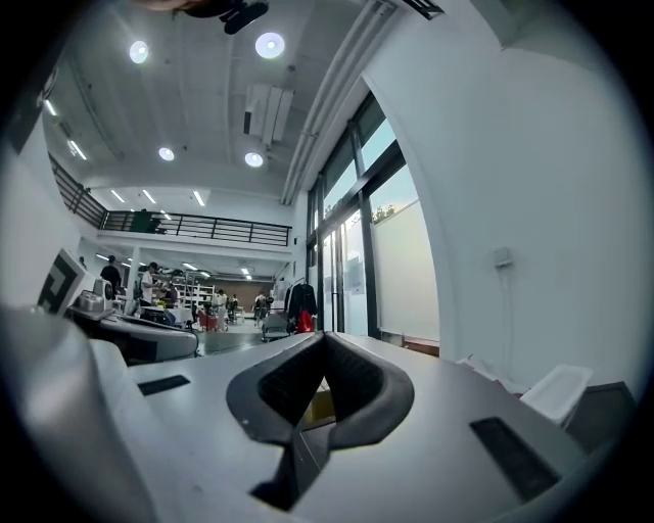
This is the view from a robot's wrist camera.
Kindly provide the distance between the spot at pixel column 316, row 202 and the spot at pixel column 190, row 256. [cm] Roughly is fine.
Best guess: 485 centimetres.

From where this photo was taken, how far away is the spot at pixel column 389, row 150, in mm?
Close to 1470 millimetres.

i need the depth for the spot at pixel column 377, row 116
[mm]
Depth: 1882 millimetres.

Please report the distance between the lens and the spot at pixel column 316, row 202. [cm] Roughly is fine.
422 centimetres from the camera.

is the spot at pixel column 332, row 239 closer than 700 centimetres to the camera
Yes.

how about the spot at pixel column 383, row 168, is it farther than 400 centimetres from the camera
No.

